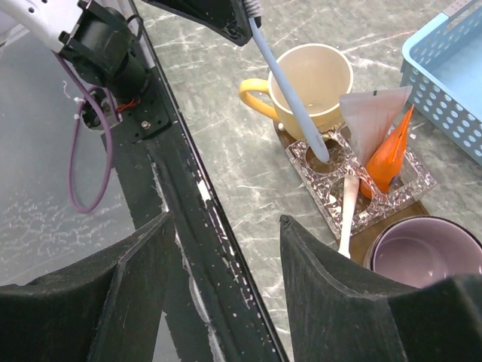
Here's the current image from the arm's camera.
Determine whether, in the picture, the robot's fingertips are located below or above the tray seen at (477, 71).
Below

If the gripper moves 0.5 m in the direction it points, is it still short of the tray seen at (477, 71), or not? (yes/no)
No

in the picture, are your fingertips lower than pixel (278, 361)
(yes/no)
No

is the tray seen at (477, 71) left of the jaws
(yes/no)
No

